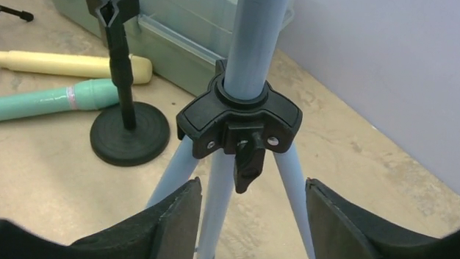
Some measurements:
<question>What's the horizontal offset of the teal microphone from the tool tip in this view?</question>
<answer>Measured left/right from the fingertips, the teal microphone sits 23.6 cm to the left.</answer>
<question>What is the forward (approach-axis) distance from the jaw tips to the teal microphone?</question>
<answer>Along the gripper's pointing direction, the teal microphone lies ahead of the fingertips by 27.2 cm.</answer>
